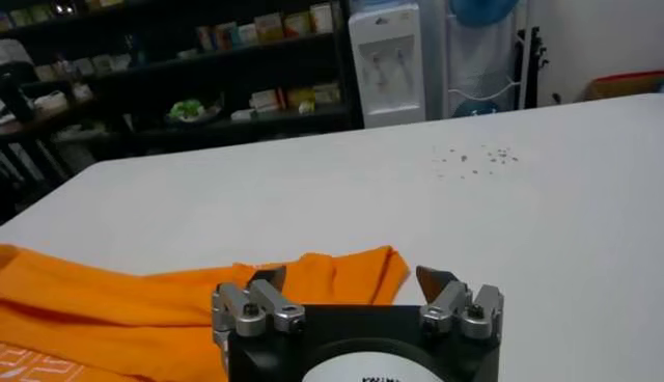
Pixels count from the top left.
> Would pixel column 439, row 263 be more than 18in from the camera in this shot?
No.
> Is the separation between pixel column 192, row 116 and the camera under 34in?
No.
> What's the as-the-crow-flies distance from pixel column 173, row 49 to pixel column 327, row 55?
37.3in.
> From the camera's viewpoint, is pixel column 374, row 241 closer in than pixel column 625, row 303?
No.
